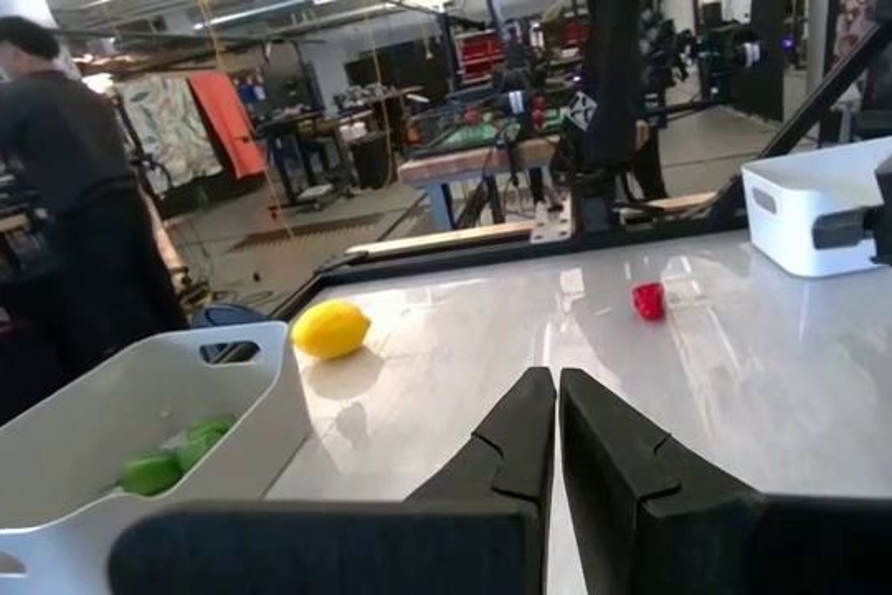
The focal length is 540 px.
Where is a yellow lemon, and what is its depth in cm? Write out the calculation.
Location: (329, 331)
Opposite edges: (331, 301), (331, 357)
Apparent size = 357 - 301 = 56 px
True size ≈ 5.2 cm
Depth = focal length · true size / apparent size = 540 · 5.2 / 56 = 50.1 cm
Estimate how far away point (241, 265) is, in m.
4.003
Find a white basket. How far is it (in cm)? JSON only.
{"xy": [42, 452], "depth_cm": 33.3}
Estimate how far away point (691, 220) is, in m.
0.614
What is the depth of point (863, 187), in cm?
55.2
